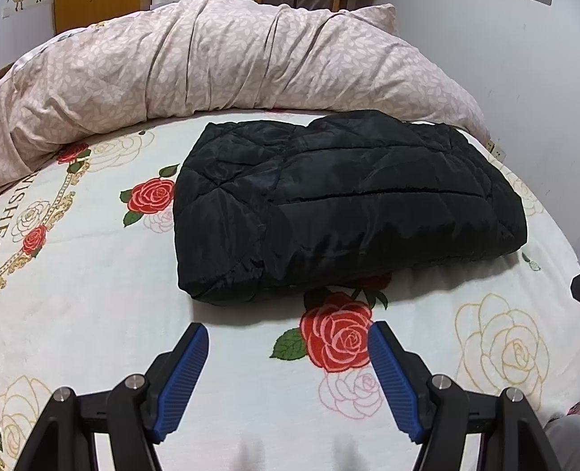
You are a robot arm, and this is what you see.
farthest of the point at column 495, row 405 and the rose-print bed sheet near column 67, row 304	the rose-print bed sheet near column 67, row 304
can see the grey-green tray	false
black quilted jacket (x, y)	column 345, row 201
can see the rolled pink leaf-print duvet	true
